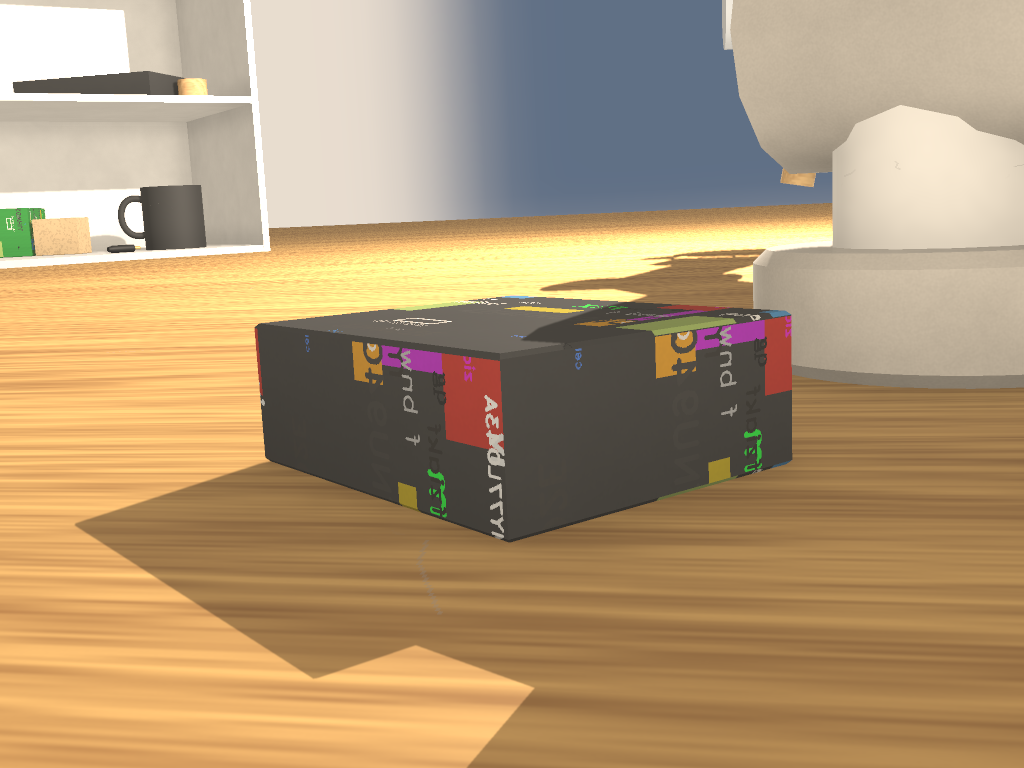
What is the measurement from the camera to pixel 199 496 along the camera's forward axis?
0.686 feet

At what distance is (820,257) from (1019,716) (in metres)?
0.20

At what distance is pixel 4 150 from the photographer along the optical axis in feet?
5.74

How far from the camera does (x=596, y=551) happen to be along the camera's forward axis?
16.5 centimetres

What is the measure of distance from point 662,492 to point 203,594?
79 mm

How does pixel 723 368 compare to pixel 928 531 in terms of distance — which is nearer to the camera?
pixel 928 531

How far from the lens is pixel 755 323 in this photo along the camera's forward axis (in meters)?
0.20

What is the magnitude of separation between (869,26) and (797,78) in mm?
25

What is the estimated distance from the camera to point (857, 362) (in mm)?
290

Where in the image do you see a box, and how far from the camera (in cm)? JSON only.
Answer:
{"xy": [528, 404], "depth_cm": 17.0}

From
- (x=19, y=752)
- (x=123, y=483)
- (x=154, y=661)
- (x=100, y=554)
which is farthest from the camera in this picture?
(x=123, y=483)

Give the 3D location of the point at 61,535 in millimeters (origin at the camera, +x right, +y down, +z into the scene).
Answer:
(-77, 26, 187)

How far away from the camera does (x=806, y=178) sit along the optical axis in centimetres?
99.0

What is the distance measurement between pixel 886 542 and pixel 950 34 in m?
0.17

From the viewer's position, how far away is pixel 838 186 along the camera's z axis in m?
0.32

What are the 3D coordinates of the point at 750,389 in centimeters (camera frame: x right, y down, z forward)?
(4.4, 0.1, 20.2)

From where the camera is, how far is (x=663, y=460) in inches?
7.47

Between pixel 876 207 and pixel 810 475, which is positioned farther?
pixel 876 207
